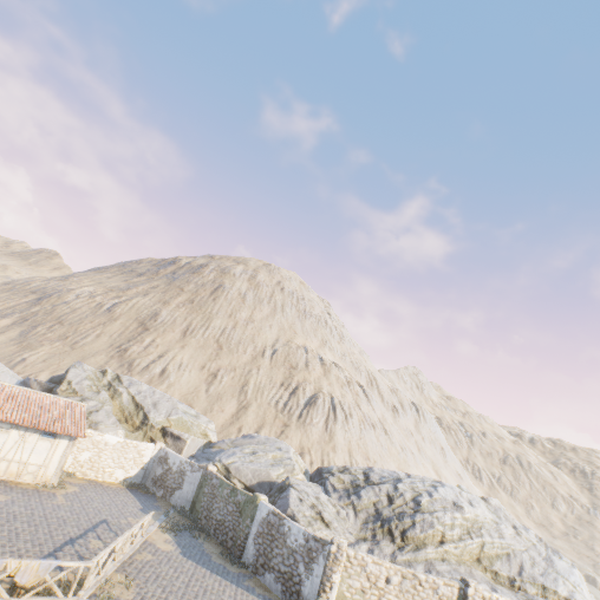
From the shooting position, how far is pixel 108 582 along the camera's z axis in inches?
527

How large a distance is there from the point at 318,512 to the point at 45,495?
1478 centimetres

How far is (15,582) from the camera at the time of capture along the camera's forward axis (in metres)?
11.5

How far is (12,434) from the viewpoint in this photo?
21.0 meters

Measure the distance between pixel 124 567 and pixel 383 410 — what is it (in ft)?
211

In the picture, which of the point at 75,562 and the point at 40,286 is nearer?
the point at 75,562

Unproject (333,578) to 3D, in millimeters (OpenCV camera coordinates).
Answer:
(1393, 11459, 14929)

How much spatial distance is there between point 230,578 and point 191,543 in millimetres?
3728

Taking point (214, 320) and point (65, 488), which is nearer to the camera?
point (65, 488)

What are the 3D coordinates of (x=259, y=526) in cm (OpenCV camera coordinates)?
(-208, 1176, 1906)

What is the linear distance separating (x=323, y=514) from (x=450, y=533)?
7847mm

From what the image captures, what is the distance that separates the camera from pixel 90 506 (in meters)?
20.6

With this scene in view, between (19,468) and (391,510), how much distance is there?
21720mm

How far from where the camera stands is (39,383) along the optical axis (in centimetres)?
3295

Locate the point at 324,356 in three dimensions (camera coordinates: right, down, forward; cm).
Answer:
(507, 1188, 7679)

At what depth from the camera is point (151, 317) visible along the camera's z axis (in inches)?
2692

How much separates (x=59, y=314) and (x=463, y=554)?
68.5 metres

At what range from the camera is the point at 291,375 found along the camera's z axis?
212 feet

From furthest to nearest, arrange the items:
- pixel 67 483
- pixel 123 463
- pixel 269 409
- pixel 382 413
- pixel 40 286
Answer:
pixel 40 286, pixel 382 413, pixel 269 409, pixel 123 463, pixel 67 483

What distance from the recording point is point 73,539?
1604cm

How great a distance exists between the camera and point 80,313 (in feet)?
219

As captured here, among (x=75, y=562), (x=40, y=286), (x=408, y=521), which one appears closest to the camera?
(x=75, y=562)
